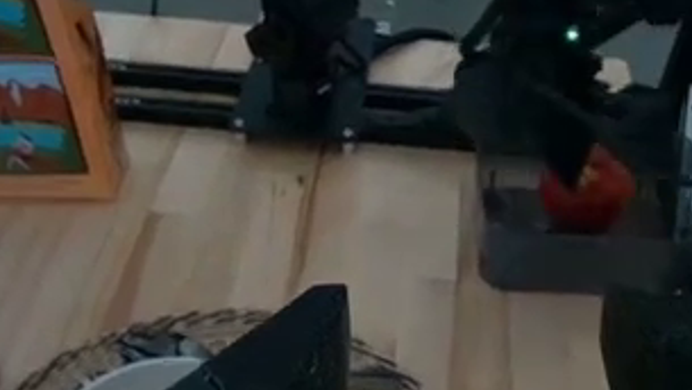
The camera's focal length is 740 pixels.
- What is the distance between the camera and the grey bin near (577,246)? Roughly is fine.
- About 58 centimetres from the camera.
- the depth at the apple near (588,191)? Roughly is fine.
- Roughly 59 centimetres.
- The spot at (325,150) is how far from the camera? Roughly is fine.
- 75 centimetres from the camera.
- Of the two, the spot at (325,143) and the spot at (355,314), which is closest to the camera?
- Closer: the spot at (355,314)
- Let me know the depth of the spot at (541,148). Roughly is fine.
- Approximately 53 centimetres.
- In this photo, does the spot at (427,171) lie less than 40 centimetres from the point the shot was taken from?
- Nope
